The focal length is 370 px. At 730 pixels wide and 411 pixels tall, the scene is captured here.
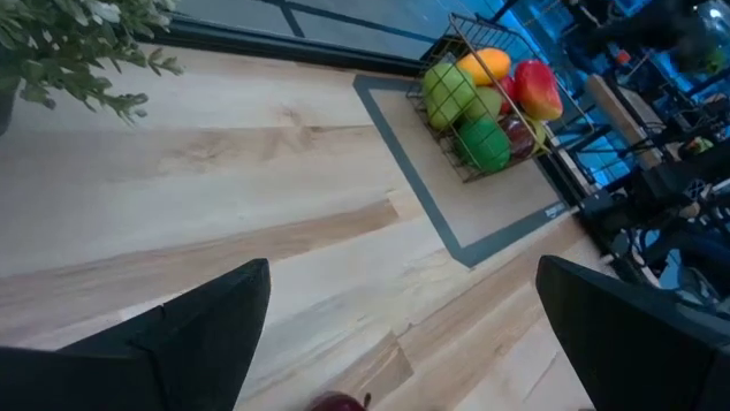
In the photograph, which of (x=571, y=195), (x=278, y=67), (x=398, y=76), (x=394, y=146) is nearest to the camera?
(x=278, y=67)

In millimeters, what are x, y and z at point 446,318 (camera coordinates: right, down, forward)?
(83, 115, 378)

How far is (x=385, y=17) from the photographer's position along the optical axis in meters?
2.76

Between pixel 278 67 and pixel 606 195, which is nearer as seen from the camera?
pixel 278 67

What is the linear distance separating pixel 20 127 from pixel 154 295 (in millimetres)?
141

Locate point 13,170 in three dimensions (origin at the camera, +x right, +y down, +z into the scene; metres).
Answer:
(-0.216, -0.021, 0.230)

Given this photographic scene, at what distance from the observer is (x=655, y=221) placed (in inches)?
25.71

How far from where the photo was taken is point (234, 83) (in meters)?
0.37

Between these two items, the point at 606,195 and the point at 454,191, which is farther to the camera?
the point at 606,195

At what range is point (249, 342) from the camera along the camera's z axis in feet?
0.30

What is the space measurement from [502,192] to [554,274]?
0.52m

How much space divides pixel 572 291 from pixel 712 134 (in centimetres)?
234.5

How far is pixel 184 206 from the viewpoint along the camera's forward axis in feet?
0.92

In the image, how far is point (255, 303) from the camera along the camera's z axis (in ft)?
0.32

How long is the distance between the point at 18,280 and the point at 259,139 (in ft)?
0.67

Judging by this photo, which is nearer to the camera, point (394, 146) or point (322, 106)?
point (322, 106)

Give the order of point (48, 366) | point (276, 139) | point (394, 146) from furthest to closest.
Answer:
1. point (394, 146)
2. point (276, 139)
3. point (48, 366)

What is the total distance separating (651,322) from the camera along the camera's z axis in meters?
0.07

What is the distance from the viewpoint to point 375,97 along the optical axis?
51.5cm

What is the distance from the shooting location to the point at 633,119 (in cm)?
185.1

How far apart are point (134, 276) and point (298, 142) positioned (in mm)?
201

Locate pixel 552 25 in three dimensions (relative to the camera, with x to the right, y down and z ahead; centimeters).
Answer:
(206.0, -197.9, 407.2)

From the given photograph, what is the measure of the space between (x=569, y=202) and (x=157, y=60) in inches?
29.49
